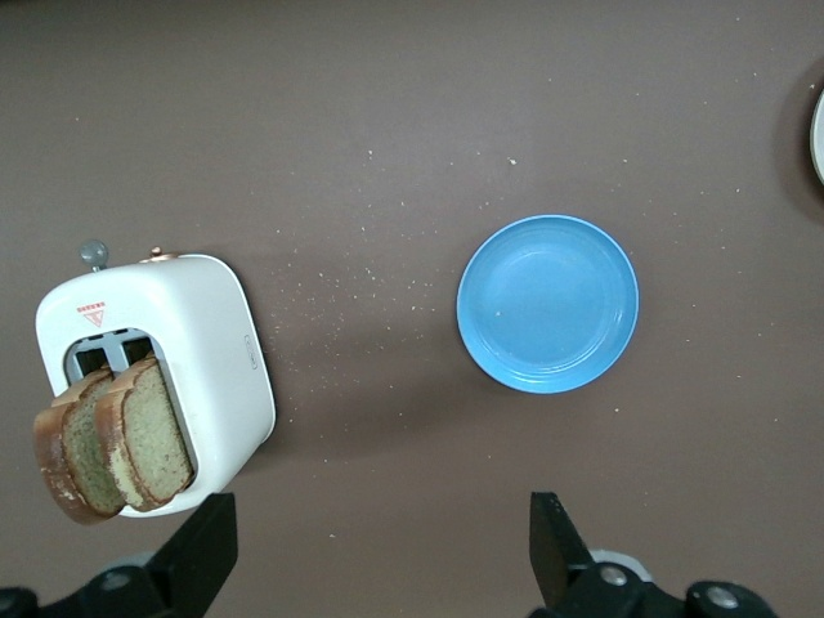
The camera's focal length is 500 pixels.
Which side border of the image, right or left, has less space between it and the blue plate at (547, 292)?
right
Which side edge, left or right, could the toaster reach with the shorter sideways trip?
left
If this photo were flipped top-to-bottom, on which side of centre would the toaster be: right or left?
left
